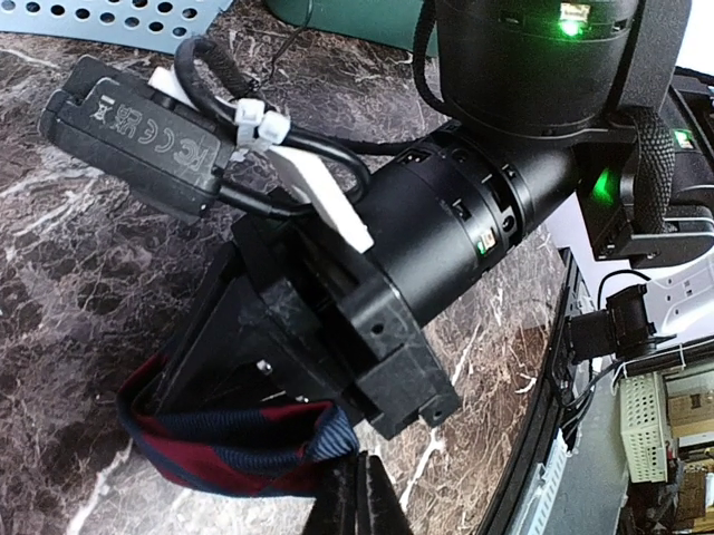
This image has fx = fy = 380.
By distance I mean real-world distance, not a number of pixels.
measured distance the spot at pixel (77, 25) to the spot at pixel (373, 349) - 0.224 m
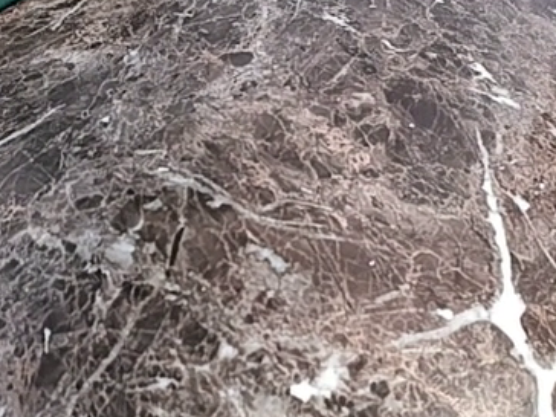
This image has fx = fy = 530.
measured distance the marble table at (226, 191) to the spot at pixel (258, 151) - 0.026 m
